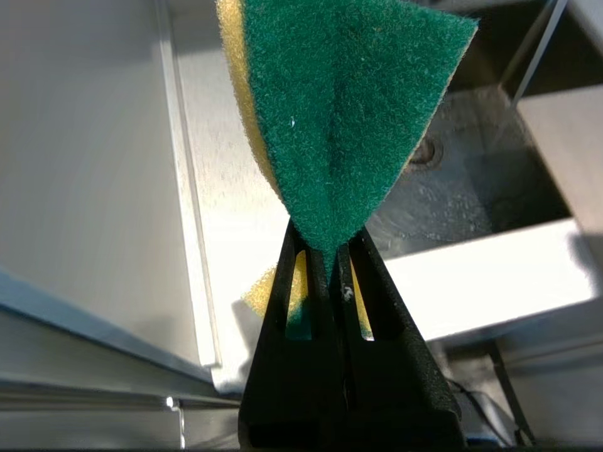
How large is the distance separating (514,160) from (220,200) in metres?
0.605

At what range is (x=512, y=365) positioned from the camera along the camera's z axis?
1115 mm

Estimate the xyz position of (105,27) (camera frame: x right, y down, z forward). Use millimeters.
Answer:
(-170, -172, 348)

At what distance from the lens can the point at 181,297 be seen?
0.382m

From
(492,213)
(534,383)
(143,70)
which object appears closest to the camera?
(143,70)

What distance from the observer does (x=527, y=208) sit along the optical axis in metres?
0.765

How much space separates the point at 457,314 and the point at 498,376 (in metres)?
0.959

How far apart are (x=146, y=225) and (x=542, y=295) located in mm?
438

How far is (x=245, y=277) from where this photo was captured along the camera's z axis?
1.564 ft

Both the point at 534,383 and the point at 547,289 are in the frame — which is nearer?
the point at 547,289

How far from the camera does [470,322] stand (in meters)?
0.457

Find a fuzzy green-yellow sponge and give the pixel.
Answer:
(341, 107)

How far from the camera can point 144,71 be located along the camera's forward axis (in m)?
0.447

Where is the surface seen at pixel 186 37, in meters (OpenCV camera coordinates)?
(-0.181, -0.296, 0.637)

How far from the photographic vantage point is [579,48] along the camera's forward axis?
26.43 inches

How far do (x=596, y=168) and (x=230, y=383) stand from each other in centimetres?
52.9

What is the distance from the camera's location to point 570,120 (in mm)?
565

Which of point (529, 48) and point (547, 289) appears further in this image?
point (529, 48)
